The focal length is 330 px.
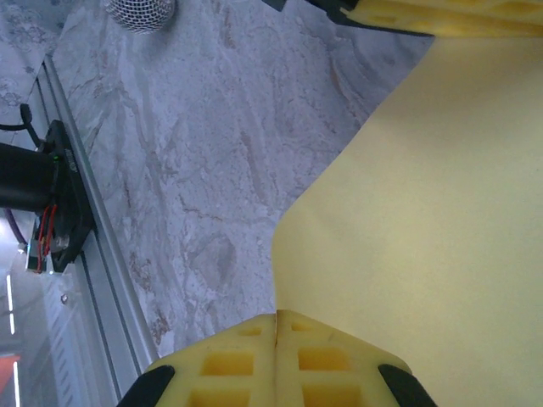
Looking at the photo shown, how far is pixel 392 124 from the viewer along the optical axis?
123 millimetres

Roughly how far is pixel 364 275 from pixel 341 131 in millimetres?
60

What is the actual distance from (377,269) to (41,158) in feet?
1.144

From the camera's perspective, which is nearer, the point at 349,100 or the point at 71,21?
the point at 349,100

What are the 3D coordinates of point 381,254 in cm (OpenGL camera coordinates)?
(3.9, -1.8, -11.8)

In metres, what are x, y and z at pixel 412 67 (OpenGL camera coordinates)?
(0.053, 0.051, -0.123)

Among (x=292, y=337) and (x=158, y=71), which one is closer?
(x=292, y=337)

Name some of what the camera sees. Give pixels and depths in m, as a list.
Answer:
- sheet (425, 212): 0.110 m

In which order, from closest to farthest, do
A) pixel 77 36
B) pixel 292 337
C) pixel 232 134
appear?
pixel 292 337, pixel 232 134, pixel 77 36

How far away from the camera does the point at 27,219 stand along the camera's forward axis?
0.387 m

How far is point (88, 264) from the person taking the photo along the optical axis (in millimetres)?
285

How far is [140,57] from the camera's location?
0.945 ft

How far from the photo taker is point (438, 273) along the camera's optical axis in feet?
0.343

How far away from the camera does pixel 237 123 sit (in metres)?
0.185

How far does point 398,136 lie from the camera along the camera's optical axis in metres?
0.121

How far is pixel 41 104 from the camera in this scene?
19.49 inches

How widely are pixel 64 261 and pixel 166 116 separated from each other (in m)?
0.176

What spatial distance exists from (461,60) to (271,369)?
4.39 inches
